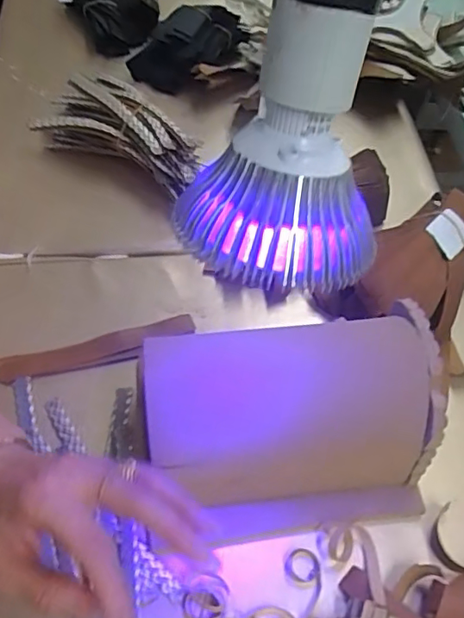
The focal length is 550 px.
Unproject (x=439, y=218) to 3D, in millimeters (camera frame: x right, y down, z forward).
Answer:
(190, -83, 499)

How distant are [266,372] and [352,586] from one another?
0.550 ft

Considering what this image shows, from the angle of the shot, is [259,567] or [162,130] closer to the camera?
[259,567]

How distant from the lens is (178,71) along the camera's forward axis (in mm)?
655

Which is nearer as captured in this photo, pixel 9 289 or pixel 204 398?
pixel 204 398

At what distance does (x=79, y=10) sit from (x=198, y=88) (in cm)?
22.0

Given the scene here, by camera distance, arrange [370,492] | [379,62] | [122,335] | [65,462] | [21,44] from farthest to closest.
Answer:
[21,44]
[379,62]
[122,335]
[370,492]
[65,462]

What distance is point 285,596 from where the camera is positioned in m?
0.387

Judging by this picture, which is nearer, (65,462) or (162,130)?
(65,462)

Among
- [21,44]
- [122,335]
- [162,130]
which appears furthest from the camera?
[21,44]

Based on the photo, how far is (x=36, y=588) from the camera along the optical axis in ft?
0.895

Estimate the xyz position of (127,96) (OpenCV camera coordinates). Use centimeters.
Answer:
(-11.1, -22.7, 60.3)

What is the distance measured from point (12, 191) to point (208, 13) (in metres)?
0.333

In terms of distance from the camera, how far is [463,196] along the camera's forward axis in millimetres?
522

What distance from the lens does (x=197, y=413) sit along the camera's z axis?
1.218 feet

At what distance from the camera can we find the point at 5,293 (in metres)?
0.517

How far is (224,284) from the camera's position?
1.740 ft

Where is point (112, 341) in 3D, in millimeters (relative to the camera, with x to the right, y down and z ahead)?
(-103, 29, 489)

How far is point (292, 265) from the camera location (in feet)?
0.739

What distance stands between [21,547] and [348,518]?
0.776 ft

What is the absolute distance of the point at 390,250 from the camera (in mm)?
475

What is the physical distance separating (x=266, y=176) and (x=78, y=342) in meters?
0.324

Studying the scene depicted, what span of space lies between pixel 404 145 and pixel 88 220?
1.224 ft
